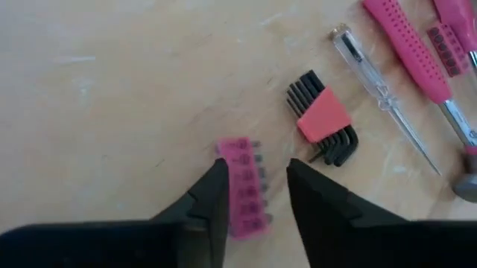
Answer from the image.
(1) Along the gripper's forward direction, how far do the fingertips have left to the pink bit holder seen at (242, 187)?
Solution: 0.006 m
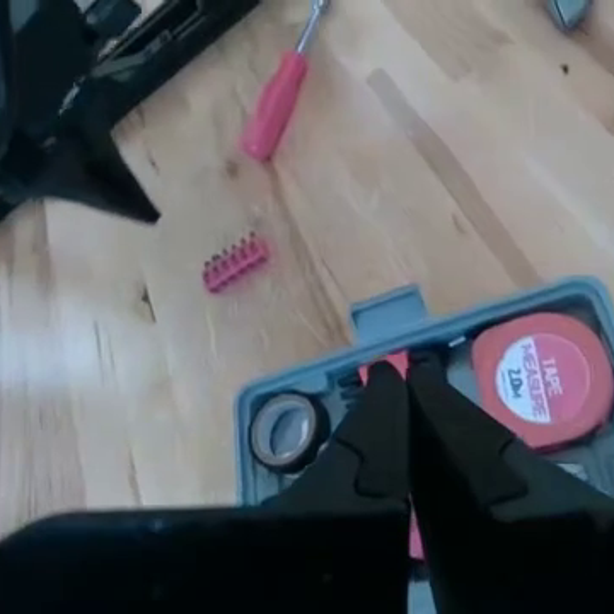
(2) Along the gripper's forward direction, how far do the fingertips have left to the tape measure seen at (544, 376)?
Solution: 0.119 m
